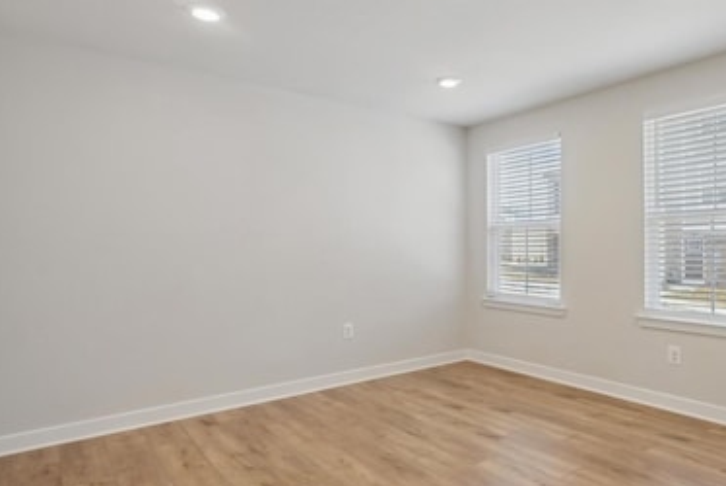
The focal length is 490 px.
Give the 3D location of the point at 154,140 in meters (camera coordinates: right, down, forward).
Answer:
(-1.37, -0.69, 3.72)

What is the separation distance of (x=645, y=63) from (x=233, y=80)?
118 inches

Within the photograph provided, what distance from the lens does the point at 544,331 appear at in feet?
13.8

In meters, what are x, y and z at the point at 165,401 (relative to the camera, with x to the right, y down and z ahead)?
(-1.31, 1.11, 3.69)

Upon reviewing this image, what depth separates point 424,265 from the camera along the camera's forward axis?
4.86 m

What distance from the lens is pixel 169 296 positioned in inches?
147

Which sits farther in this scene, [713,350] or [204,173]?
[204,173]

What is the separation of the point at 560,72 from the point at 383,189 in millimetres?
1876

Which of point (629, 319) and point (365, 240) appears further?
point (365, 240)

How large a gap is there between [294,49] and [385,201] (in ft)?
5.57

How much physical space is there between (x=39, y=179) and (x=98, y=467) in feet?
5.72

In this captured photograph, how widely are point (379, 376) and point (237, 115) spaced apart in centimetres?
251

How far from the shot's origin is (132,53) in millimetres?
3567

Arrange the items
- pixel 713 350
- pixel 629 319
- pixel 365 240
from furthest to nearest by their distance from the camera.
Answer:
pixel 365 240
pixel 629 319
pixel 713 350

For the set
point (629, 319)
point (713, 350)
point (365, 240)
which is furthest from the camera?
point (365, 240)

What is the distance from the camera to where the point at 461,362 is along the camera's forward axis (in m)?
4.97

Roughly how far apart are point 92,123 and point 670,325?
414cm

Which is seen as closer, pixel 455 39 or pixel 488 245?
pixel 455 39

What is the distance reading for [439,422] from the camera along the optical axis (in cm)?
326

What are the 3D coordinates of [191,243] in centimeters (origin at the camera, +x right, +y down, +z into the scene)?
(-117, 2, 381)

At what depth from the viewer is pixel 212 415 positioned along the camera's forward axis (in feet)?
12.3

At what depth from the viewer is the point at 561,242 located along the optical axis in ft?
13.3

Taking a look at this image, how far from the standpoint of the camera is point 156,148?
3722 millimetres
